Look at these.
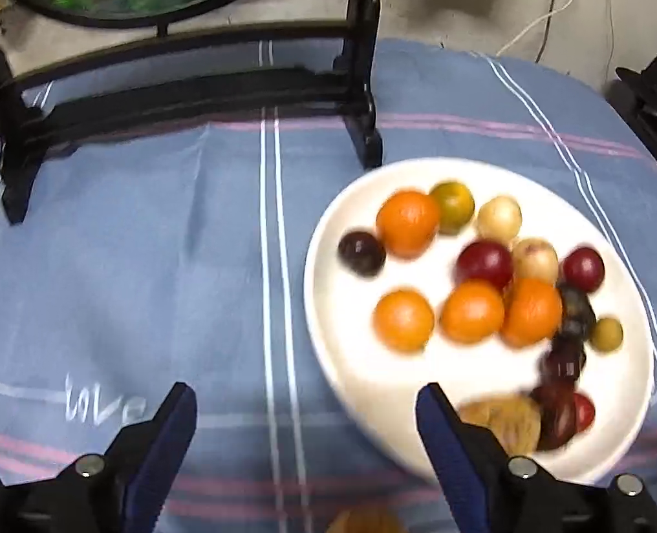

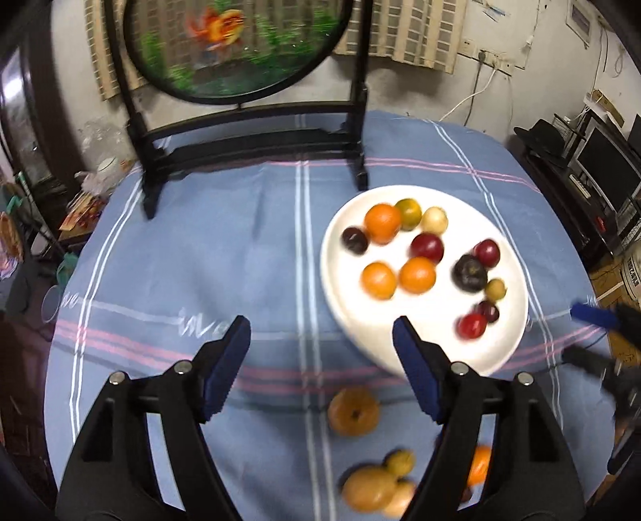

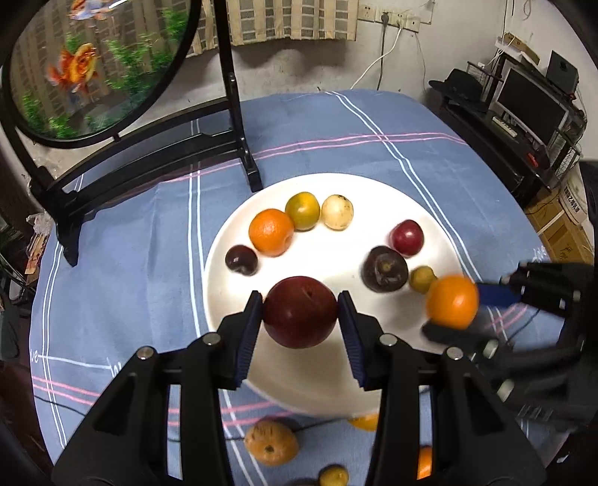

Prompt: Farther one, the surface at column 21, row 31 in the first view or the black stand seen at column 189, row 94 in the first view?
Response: The surface at column 21, row 31 in the first view

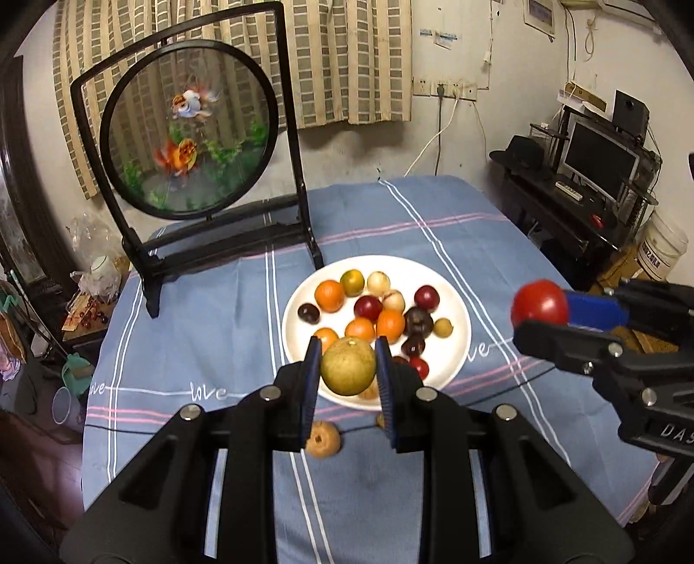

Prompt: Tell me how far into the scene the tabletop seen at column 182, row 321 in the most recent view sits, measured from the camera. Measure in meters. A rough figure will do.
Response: 0.39 metres

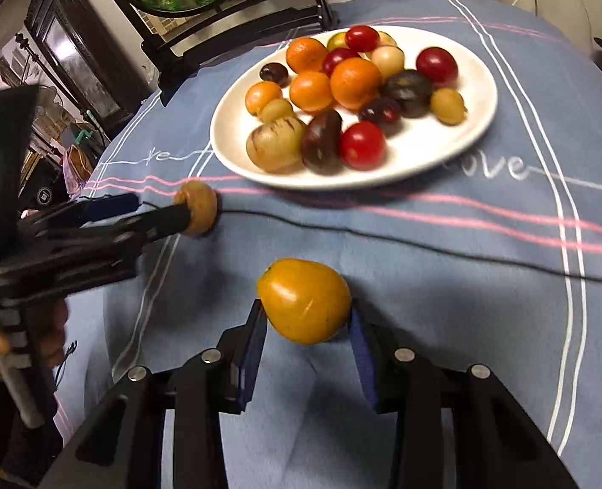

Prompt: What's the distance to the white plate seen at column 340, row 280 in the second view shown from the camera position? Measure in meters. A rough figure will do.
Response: 0.25 metres

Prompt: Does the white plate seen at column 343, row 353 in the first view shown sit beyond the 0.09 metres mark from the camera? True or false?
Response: True

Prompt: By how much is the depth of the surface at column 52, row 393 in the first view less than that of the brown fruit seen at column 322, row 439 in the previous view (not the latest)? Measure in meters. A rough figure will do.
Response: 0.05 metres

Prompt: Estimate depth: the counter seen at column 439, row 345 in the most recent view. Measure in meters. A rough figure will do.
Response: 0.11 metres

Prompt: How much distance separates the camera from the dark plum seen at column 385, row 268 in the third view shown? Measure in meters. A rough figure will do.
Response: 0.20 metres

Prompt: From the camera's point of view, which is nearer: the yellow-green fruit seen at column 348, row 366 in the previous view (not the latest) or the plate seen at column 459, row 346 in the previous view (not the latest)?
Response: The yellow-green fruit

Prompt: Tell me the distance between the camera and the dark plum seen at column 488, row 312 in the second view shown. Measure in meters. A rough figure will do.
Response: 0.21 metres

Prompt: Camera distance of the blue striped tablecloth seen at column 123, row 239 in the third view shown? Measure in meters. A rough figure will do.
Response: 0.25 metres

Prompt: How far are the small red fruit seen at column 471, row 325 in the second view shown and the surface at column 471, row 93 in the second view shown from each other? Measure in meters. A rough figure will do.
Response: 1.11 metres

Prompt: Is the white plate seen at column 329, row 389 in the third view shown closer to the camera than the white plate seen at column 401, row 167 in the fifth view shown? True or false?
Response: False

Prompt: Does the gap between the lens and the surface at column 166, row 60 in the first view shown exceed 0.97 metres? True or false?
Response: False

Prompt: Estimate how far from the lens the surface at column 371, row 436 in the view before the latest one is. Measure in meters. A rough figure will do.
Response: 0.27 metres

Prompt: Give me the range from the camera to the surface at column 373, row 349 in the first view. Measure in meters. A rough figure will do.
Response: 0.23 metres

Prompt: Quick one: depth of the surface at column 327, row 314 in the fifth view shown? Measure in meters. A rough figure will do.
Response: 0.10 metres

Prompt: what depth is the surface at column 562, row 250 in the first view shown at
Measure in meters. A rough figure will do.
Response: 0.29 metres

